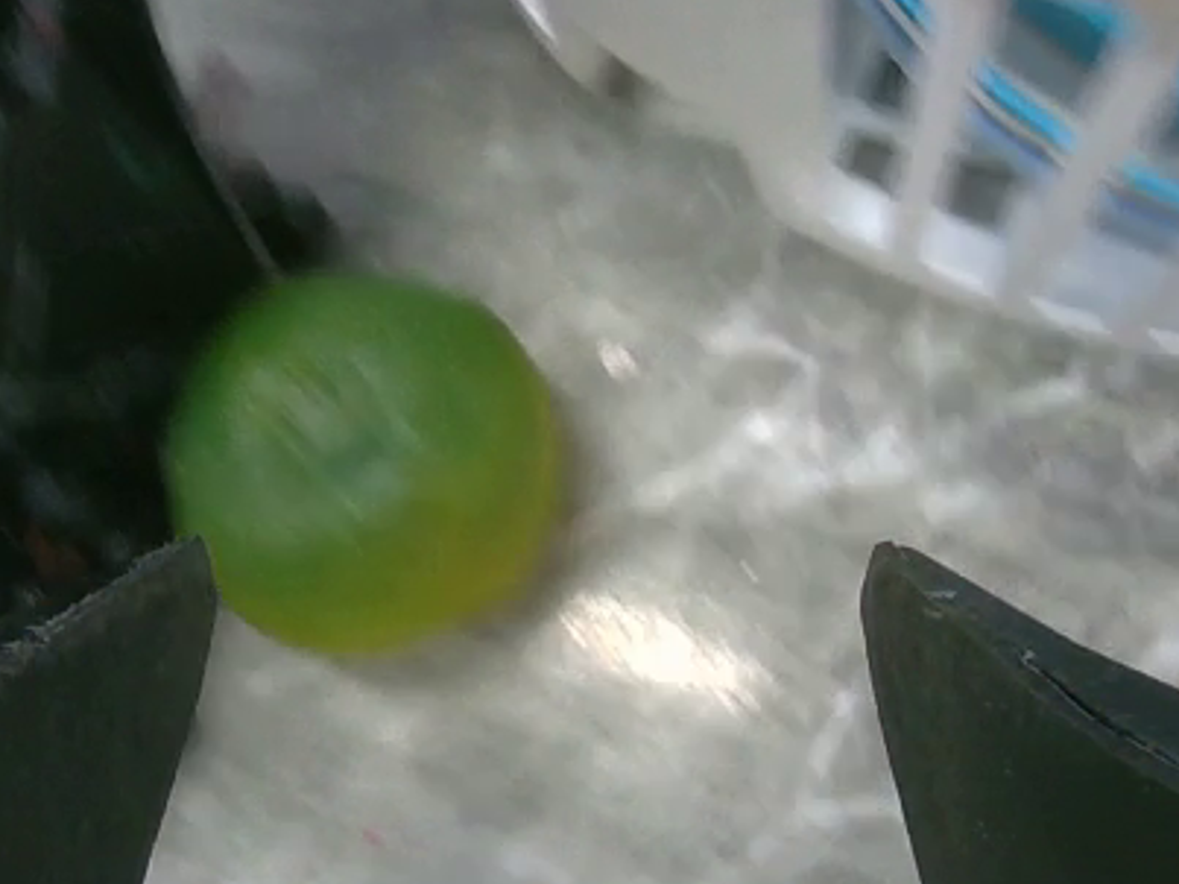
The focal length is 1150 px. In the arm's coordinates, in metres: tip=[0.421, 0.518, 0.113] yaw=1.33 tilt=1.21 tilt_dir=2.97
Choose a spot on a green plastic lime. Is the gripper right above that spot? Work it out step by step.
Green plastic lime: at (364, 443)
Where the gripper would land: (636, 662)
Offset right in the image ≈ -0.040 m
Offset up in the image ≈ 0.031 m
Image right, in the arm's axes = (cos(yaw), sin(yaw)) = (cos(1.33), sin(1.33)) = (0.238, 0.971)
Image up, in the arm's axes = (-sin(yaw), cos(yaw)) = (-0.971, 0.238)
Move = offset right · image right + offset up · image up = -0.040 · (0.238, 0.971) + 0.031 · (-0.971, 0.238) = (-0.040, -0.031) m
Target = tip + move = (0.421, 0.518) + (-0.040, -0.031) = (0.381, 0.487) m
Length of the move = √((-0.040)² + (-0.031)²) = 0.051 m
Lined up (within 0.02 m)? 0.051 ≥ 0.02, so no
